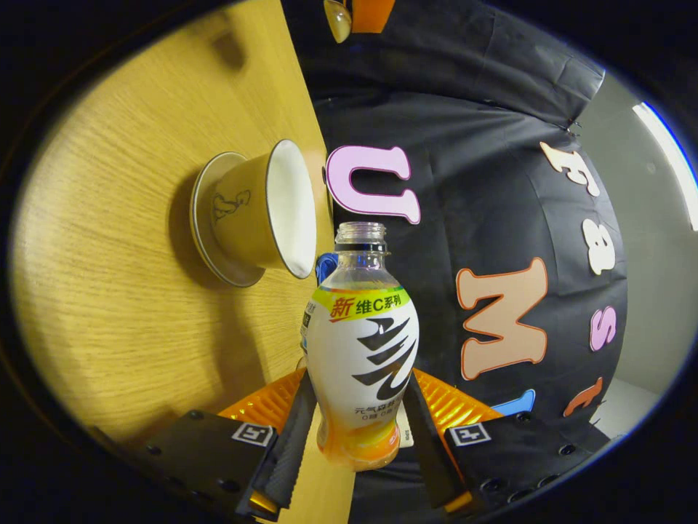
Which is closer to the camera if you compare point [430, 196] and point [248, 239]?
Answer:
Point [248, 239].
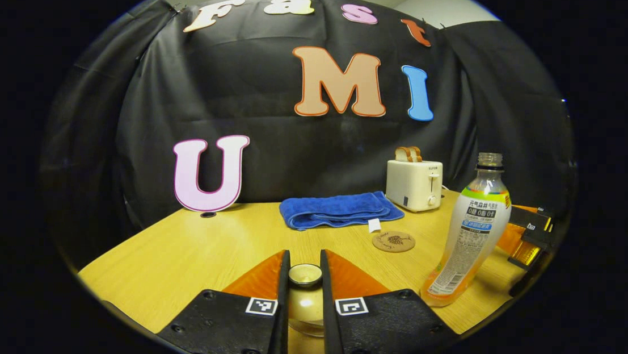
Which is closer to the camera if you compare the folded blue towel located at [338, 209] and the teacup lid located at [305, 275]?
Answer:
The teacup lid.
